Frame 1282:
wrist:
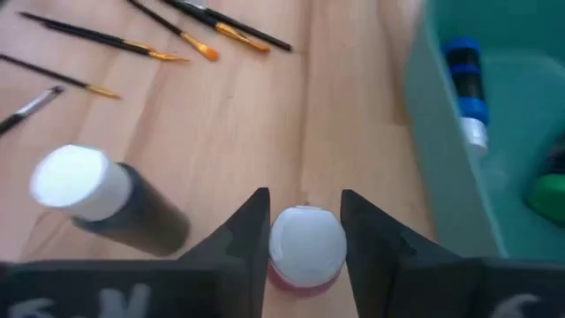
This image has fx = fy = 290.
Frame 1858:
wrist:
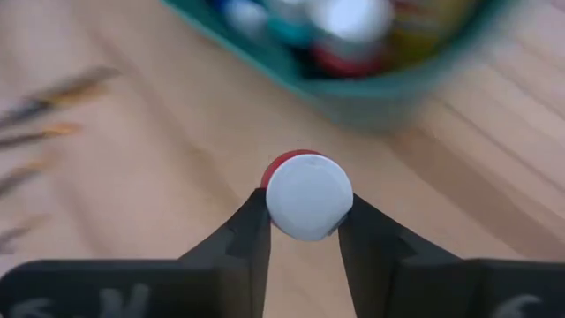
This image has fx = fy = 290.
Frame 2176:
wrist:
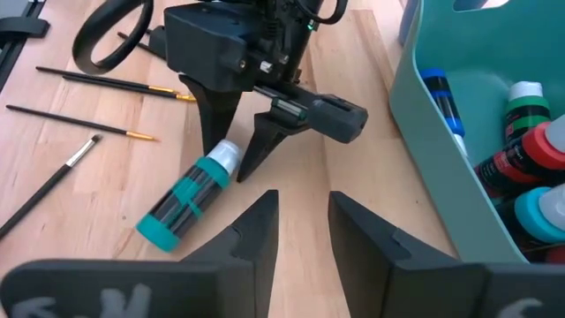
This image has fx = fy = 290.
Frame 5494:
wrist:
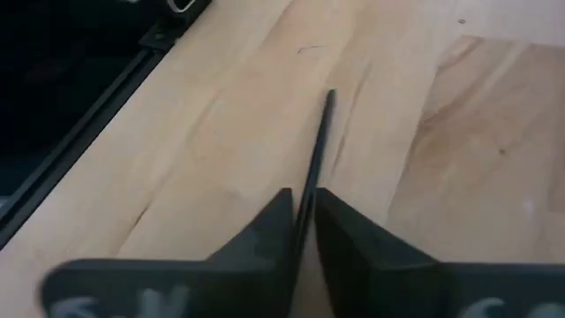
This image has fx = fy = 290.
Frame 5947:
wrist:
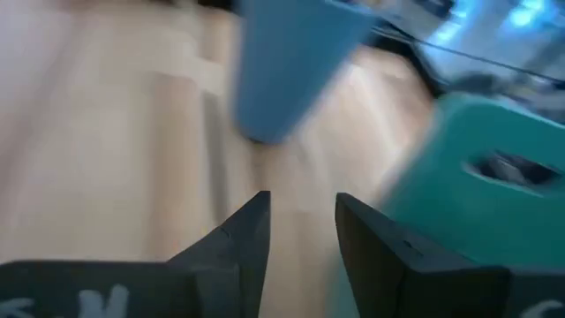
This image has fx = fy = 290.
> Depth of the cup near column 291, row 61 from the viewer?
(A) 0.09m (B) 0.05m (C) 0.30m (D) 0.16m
D
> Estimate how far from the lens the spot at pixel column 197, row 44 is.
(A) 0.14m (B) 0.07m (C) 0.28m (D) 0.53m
C
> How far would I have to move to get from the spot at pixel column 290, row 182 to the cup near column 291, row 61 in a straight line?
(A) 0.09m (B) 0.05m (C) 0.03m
A
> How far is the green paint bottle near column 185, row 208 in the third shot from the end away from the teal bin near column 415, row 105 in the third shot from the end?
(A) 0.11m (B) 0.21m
B
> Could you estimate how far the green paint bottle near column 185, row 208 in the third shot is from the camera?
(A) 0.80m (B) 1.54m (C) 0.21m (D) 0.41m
C
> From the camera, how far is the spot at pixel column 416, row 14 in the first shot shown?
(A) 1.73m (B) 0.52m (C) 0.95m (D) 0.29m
D
